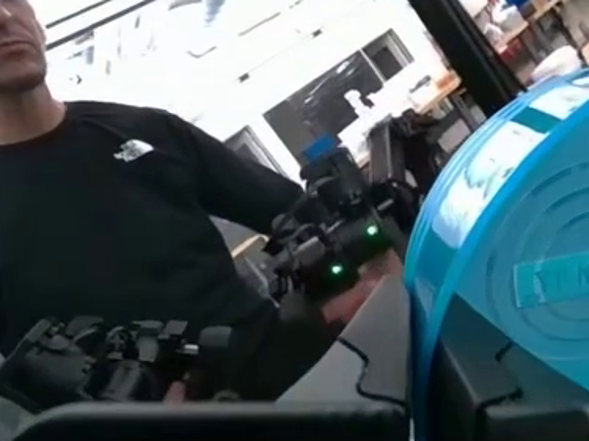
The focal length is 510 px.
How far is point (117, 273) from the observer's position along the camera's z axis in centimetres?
70.4

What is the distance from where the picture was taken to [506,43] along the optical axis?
14.828ft

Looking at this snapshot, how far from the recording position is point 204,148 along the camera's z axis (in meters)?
0.83

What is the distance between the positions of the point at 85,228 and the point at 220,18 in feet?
12.61

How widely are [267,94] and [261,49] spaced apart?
373mm

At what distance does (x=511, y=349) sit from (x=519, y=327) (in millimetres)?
62

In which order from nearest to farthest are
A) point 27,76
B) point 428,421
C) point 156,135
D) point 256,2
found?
1. point 428,421
2. point 27,76
3. point 156,135
4. point 256,2

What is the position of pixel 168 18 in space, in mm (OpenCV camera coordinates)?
(-944, -1555, 4074)

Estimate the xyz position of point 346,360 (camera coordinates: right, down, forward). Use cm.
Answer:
(0.7, 1.9, 6.9)

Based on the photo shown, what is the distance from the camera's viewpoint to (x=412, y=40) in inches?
172.48

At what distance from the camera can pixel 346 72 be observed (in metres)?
4.32

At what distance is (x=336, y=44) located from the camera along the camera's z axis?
4335mm

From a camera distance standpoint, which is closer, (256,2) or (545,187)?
(545,187)

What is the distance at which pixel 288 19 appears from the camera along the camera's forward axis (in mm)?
4278

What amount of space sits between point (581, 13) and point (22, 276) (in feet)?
17.64

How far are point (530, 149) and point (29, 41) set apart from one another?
0.74 meters

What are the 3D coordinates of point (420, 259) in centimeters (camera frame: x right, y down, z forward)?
(2.6, 0.8, 10.1)

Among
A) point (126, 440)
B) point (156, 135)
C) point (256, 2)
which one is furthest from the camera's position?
point (256, 2)

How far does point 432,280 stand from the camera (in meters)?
0.09

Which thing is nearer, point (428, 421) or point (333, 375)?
point (333, 375)

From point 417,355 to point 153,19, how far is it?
4360mm

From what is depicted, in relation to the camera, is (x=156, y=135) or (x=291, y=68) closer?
(x=156, y=135)

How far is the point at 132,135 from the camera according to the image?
78.9 cm
